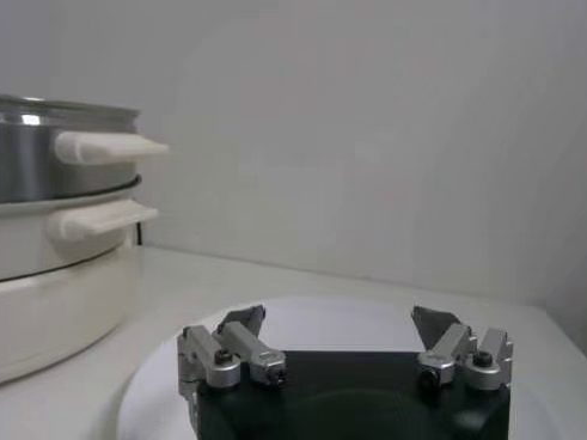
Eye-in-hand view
For the plate at pixel (329, 313) and the steamer at pixel (17, 156), whose distance to the camera is larger?
That's the plate.
Is point (8, 135) farther from the camera than point (181, 254)?
no
What's the camera depth reading for point (42, 69), in millimetres?
I'd estimate 671 mm.
what depth is point (167, 93) at
In millimetres, please.
Depth: 624 mm.
How far does point (24, 93) lie from the point of view of this shot, in millimetres?
Depth: 690 mm.
Camera distance of point (370, 107), in millimetres?
It's about 550 mm away.
